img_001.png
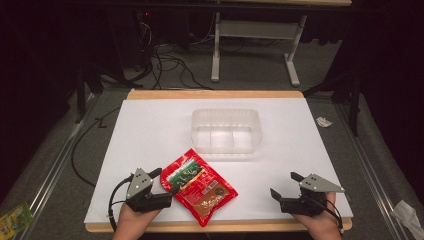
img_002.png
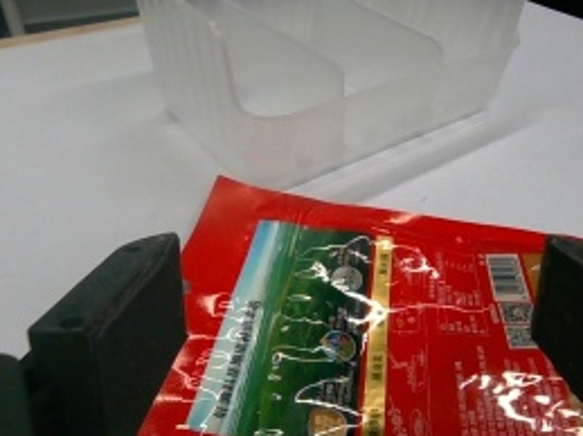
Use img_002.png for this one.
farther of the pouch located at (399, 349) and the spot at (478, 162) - the spot at (478, 162)
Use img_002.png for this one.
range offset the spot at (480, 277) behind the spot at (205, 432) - 6.0 centimetres
